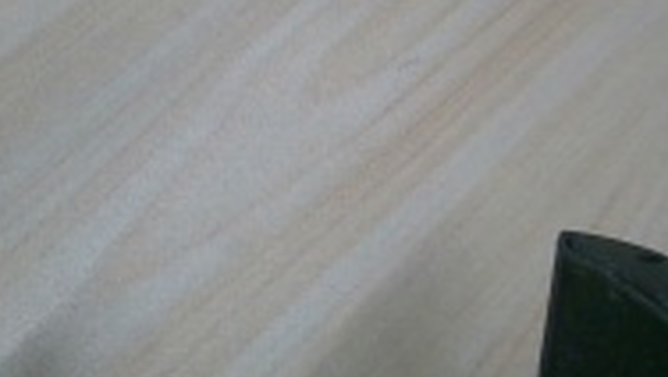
Compute the depth of point x=602, y=44 in camera coordinates. Answer in a sentence.
Measured from the camera, point x=602, y=44 is 15.4 cm away.
How much distance separates the camera from point x=623, y=304? Answer in a sentence.
From where the picture was taken, point x=623, y=304 is about 8.5 cm away.
Nearer to camera: point x=33, y=375, or point x=403, y=168? Answer in a sentence.
Between point x=403, y=168 and point x=33, y=375, the nearer to the camera turns out to be point x=33, y=375.
What's the distance from my viewpoint to point x=435, y=304? Answer in a sentence.
The camera is separated from point x=435, y=304 by 12.4 cm.
What depth would a depth sensor at the camera report for point x=47, y=168? Answer in a sentence.
The z-distance from the camera to point x=47, y=168 is 12.2 cm.
What's the distance from my viewpoint to point x=90, y=133? Answer in a sentence.
The distance between the lens and point x=90, y=133 is 12.6 cm.
